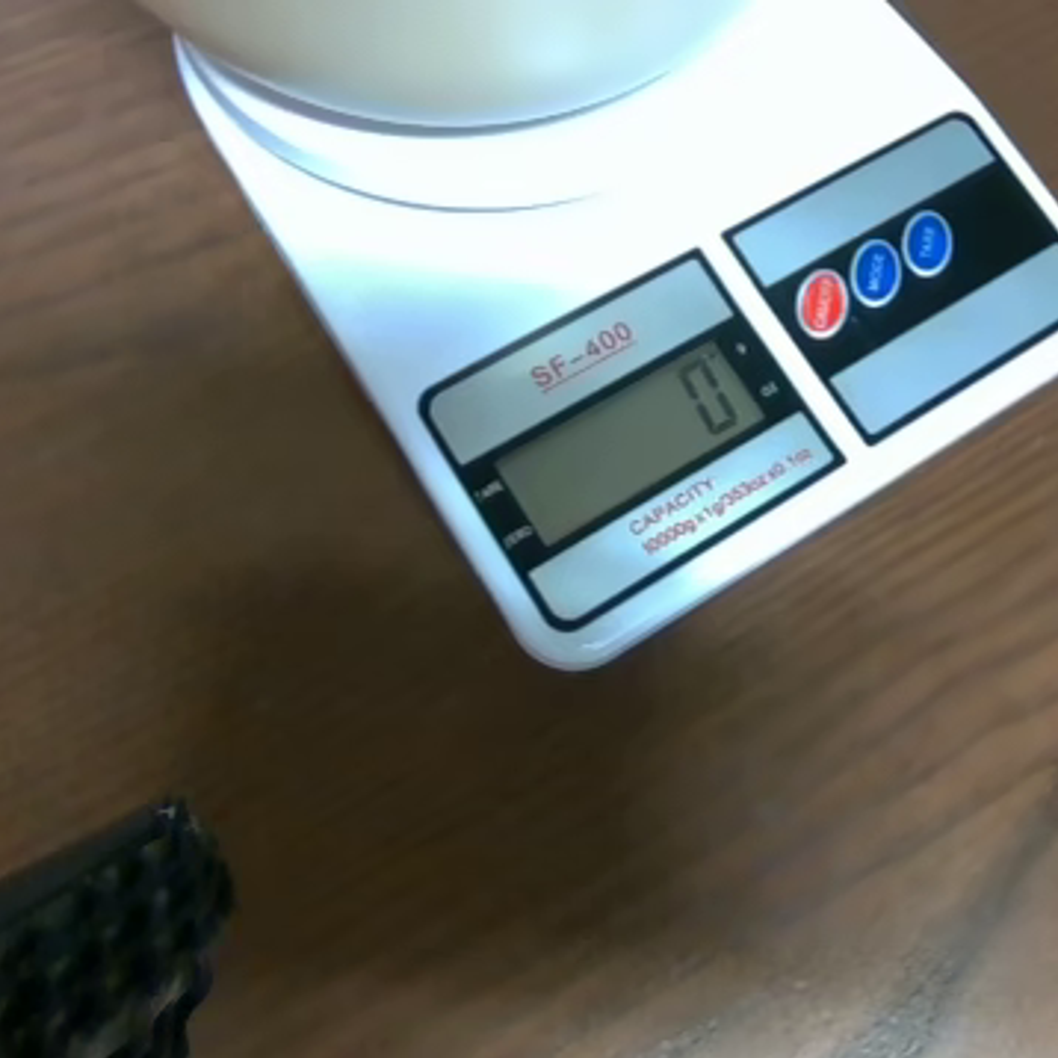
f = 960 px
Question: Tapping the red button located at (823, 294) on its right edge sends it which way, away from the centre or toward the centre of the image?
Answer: toward the centre

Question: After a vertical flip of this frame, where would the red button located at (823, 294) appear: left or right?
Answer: right

